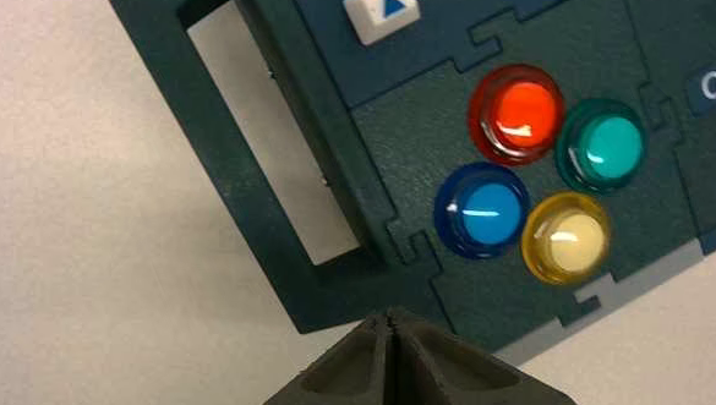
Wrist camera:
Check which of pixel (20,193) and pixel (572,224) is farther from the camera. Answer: pixel (20,193)
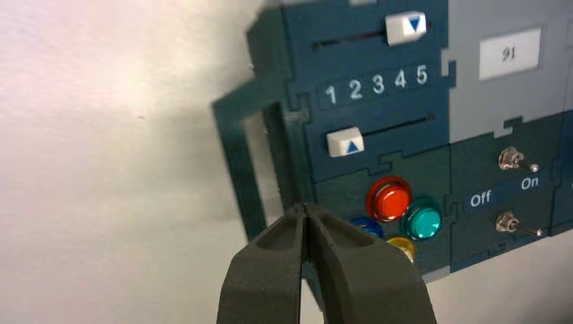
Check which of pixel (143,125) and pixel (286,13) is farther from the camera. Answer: pixel (143,125)
